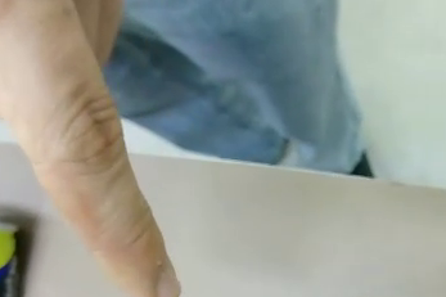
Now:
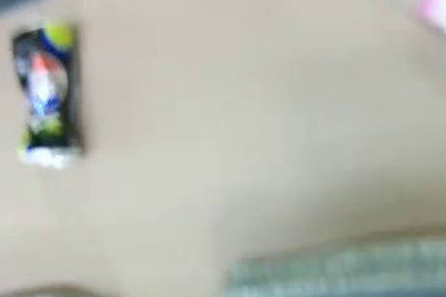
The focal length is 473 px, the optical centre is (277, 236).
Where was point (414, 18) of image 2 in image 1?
out of view
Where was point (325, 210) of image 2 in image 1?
out of view
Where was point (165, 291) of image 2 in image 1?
out of view
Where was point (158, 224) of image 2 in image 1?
out of view
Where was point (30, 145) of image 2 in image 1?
out of view
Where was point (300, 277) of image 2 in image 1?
out of view
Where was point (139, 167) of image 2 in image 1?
out of view
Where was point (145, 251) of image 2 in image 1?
out of view
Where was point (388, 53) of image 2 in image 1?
out of view
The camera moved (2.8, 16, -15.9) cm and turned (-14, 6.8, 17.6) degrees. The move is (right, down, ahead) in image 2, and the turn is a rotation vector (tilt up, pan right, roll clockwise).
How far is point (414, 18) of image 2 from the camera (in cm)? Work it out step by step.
Same point in image 1: out of view, so can't triangulate
Estimated depth: about 30.6 cm
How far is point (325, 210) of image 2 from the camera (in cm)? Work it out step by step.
Same point in image 1: out of view, so can't triangulate
Estimated depth: about 34.8 cm
